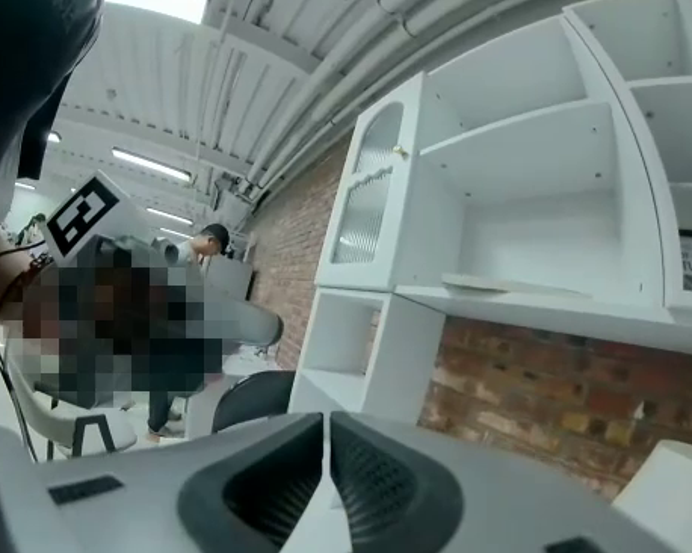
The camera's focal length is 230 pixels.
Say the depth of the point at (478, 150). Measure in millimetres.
415

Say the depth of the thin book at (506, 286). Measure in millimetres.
281

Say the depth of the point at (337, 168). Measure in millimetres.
1589

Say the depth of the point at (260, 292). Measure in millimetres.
2237

